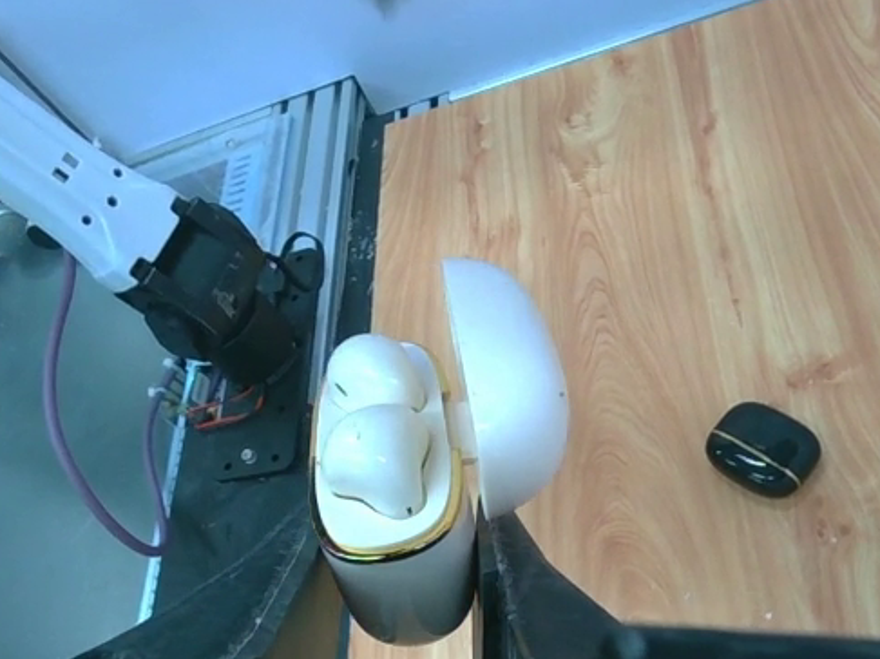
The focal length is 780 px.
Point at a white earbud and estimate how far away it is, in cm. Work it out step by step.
Location: (381, 437)
Edges: (369, 505), (379, 404)
Size in the image = sqrt((379 - 369)^2 + (505 - 404)^2) = 101 px
Real size: about 1.5 cm
Depth = focal length * real size / size in the image = 780 * 1.5 / 101 = 11.6 cm
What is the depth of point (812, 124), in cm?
51.0
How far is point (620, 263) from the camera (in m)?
0.521
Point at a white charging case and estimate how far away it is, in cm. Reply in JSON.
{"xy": [497, 419], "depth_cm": 11.3}
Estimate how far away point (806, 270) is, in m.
0.464
